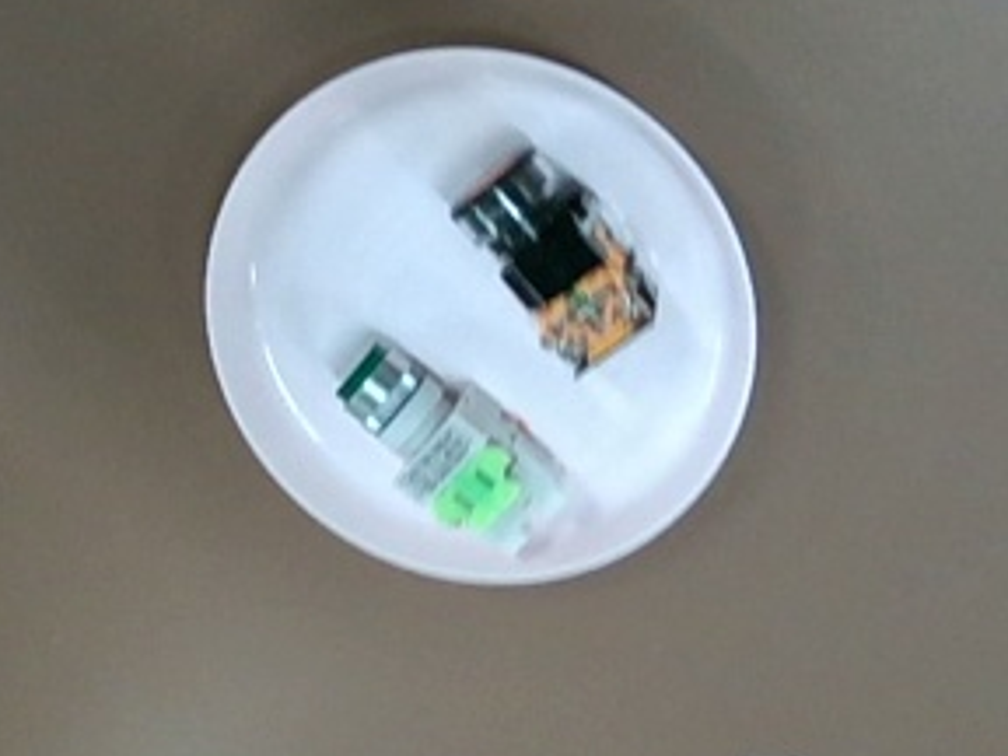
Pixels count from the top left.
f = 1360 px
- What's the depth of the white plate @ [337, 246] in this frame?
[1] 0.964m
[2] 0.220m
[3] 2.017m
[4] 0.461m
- [4] 0.461m
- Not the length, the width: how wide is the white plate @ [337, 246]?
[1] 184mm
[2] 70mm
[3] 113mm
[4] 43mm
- [1] 184mm
